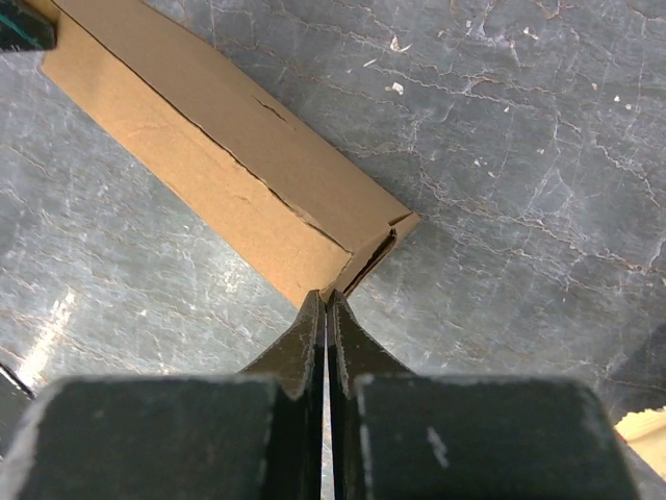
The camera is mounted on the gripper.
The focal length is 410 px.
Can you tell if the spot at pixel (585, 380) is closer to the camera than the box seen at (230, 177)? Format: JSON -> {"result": false}
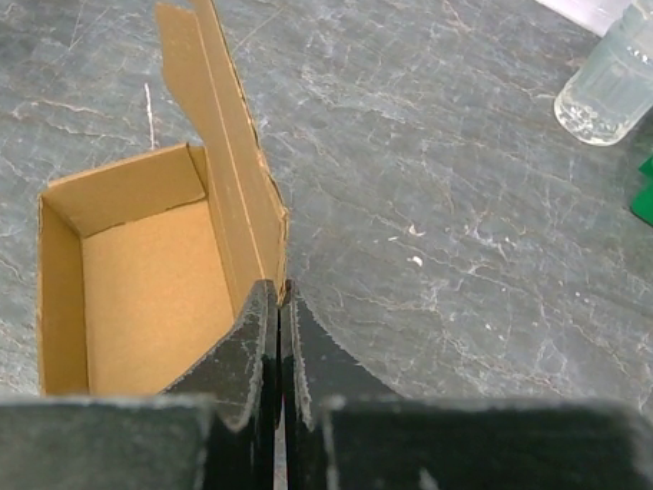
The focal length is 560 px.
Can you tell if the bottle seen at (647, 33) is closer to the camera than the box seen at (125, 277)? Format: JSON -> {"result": false}
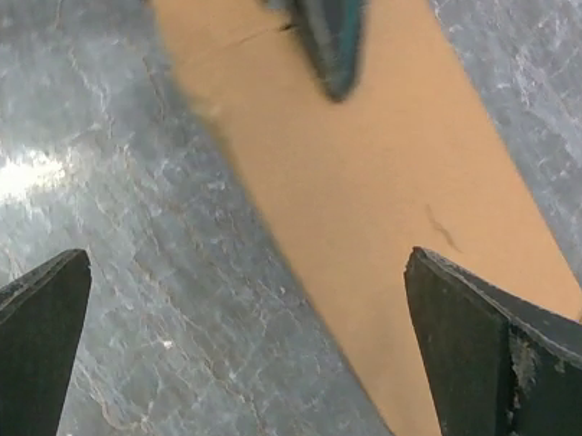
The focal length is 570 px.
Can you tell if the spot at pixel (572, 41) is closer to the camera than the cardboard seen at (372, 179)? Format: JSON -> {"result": false}
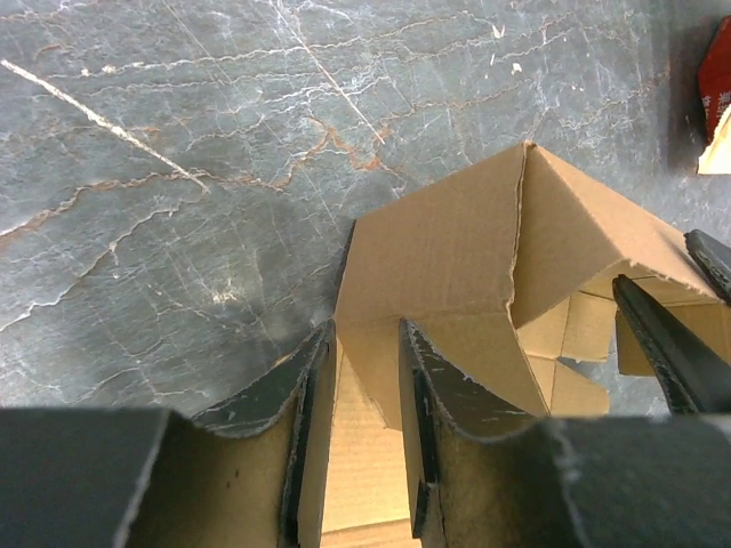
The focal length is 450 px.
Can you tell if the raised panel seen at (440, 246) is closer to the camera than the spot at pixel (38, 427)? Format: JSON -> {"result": false}
